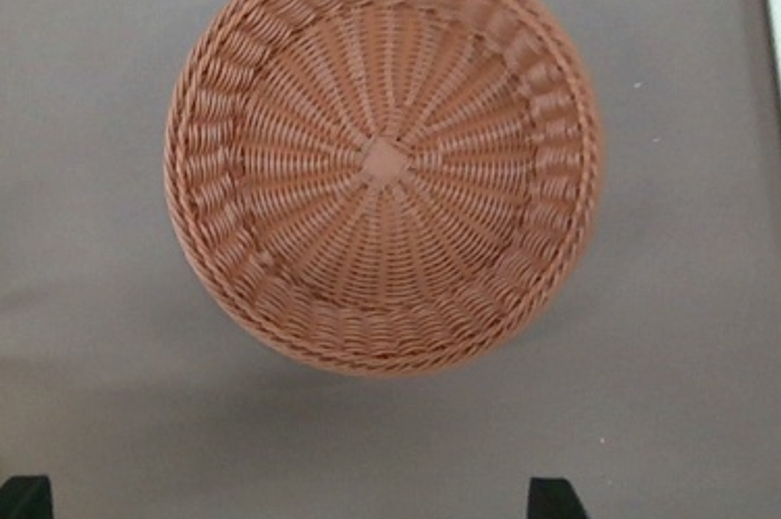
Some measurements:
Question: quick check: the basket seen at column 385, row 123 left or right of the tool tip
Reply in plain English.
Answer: The basket? right.

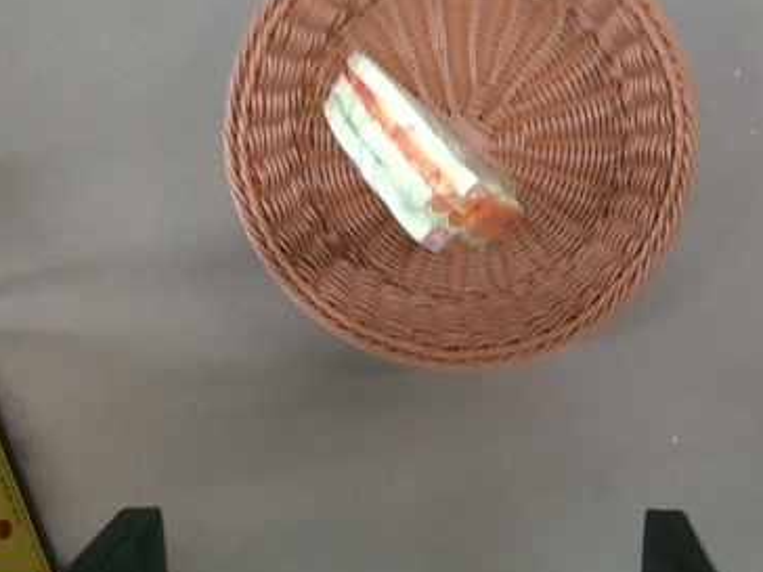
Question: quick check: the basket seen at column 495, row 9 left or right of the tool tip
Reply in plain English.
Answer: The basket? right.

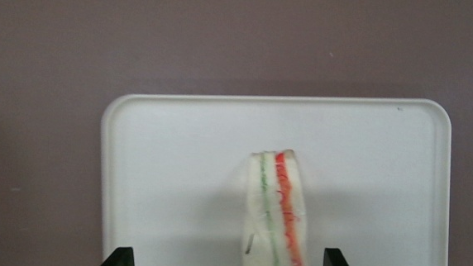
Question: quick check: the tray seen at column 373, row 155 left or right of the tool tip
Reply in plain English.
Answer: The tray? right.

